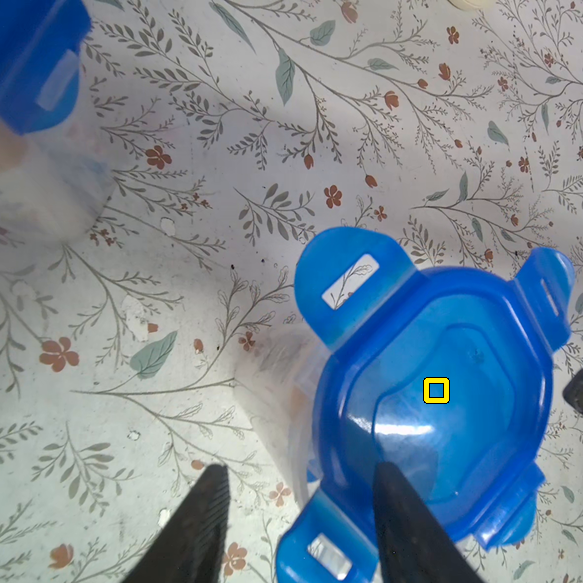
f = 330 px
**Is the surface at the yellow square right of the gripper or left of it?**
right

